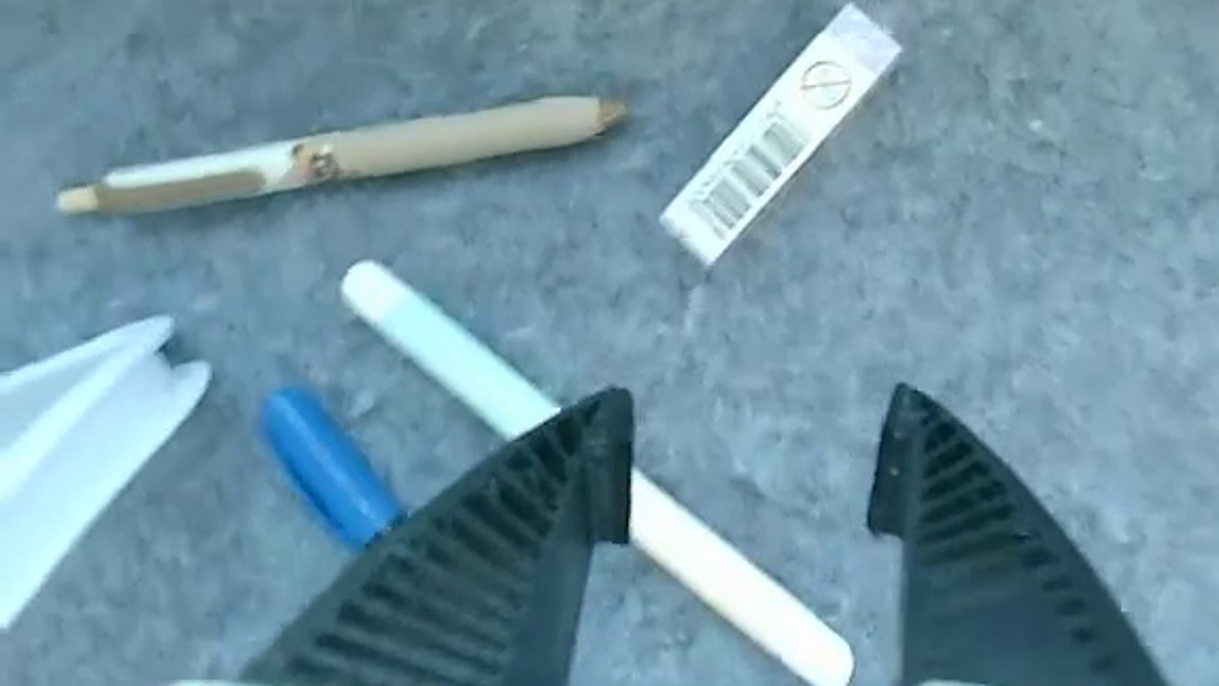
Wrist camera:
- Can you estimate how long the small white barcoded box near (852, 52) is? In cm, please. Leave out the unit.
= 6.1
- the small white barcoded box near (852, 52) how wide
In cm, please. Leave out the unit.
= 1.6
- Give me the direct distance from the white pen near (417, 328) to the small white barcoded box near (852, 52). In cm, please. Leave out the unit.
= 11.4
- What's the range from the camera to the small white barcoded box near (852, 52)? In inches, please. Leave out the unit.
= 7.8
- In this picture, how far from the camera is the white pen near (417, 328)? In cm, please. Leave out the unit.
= 21.7
